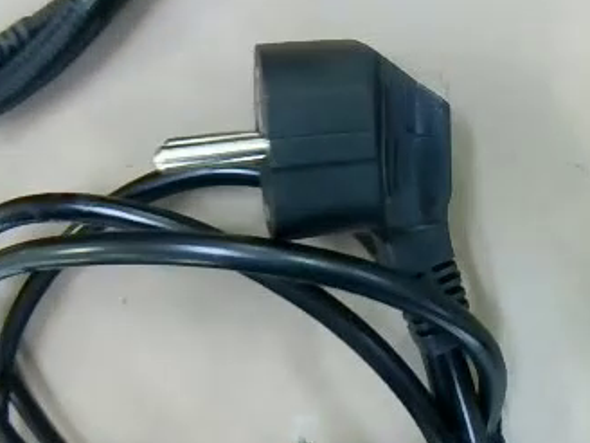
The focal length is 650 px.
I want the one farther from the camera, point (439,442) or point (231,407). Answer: point (231,407)
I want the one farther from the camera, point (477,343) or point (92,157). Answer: point (92,157)
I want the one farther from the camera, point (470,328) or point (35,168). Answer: point (35,168)
